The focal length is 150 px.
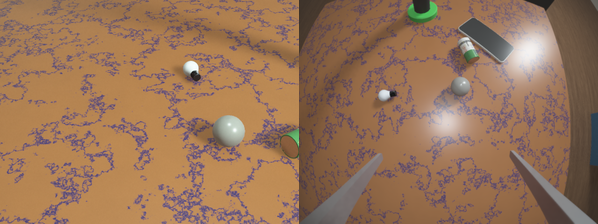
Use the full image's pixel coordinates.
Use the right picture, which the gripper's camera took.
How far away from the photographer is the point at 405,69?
0.34 meters

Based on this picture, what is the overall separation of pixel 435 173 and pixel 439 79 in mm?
219

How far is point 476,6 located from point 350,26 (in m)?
0.43

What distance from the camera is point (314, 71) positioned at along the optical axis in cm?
32.5

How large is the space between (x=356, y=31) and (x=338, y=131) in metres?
0.31

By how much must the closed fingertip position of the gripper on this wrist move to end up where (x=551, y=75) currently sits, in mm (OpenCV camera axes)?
(317, -144, 263)

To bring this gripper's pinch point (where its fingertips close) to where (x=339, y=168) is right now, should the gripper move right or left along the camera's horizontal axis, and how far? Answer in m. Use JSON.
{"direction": "left", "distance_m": 0.288}

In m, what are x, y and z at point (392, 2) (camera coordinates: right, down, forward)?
(-0.190, -0.378, 0.376)

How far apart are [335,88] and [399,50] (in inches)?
8.46

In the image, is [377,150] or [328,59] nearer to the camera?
[377,150]

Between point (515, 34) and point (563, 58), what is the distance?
1765 millimetres

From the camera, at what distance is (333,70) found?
32.9 cm

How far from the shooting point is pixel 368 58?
33.9cm

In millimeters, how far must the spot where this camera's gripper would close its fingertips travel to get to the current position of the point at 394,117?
253

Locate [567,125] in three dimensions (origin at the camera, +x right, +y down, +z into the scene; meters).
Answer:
(0.360, 0.042, 0.339)

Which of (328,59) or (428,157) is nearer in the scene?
(428,157)

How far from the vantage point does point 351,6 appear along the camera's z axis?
1.217ft

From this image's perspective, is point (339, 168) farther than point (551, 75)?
No

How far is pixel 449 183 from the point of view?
0.30 metres

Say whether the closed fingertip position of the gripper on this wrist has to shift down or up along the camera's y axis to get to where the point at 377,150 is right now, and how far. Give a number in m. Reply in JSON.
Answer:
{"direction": "down", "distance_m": 0.059}

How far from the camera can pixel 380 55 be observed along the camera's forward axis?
1.118 feet

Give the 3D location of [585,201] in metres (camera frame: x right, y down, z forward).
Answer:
(2.006, 1.311, 1.136)

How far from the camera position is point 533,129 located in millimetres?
332

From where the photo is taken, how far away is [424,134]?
1.038 ft

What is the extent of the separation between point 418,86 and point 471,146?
0.18m
